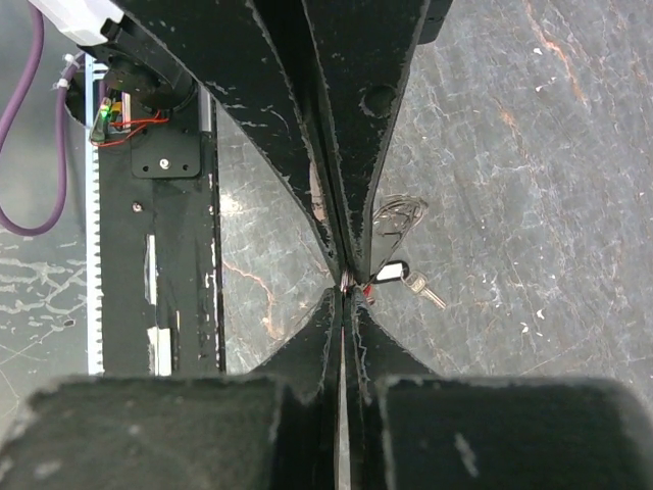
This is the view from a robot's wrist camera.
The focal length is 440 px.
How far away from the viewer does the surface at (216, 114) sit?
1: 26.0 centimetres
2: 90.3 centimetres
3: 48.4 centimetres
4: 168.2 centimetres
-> 3
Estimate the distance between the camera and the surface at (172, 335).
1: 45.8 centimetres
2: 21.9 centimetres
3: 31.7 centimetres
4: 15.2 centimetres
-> 1
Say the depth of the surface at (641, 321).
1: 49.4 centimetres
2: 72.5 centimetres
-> 1
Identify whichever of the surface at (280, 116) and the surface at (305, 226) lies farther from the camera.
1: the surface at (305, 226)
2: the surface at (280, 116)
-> 1
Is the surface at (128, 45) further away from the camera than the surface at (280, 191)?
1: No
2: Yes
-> 1
